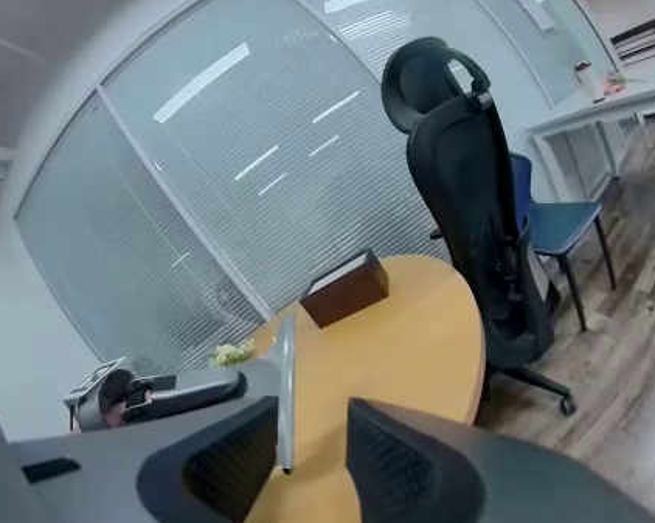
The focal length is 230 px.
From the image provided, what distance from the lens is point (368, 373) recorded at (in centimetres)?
33.5

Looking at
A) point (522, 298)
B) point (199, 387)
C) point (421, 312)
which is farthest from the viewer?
point (522, 298)

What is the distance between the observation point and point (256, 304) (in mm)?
1077

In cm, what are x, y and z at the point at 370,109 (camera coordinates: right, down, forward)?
(20.5, -71.0, 100.4)

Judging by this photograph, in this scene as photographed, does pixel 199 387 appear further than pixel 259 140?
No

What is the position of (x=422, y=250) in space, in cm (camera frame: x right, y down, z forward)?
(46.7, -5.7, 111.7)

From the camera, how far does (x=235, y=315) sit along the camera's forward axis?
3.567 ft

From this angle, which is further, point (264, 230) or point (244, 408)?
point (264, 230)

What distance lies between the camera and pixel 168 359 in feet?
3.533

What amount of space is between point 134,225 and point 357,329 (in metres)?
1.191

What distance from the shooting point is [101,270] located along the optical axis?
0.968 m

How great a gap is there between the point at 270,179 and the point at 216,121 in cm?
38.5

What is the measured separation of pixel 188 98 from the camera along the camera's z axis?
90.6 centimetres

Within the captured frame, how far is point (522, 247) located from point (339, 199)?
29.17 inches

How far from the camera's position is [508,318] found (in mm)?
533

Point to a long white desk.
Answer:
(632, 96)

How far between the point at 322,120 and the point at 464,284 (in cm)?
95.0

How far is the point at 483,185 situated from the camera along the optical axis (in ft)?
1.703
